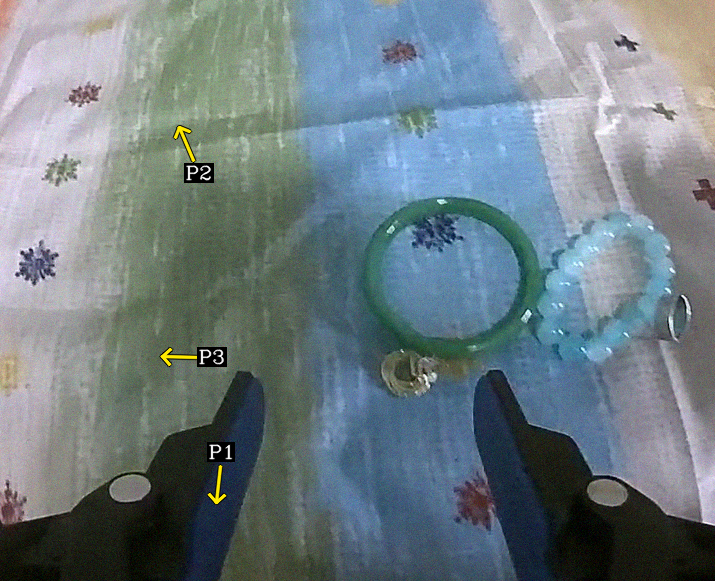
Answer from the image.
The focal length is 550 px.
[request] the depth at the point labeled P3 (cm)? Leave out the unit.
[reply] 21.3
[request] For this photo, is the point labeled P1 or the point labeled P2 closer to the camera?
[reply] point labeled P1
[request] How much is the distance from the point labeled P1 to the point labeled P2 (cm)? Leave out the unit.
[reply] 23.0
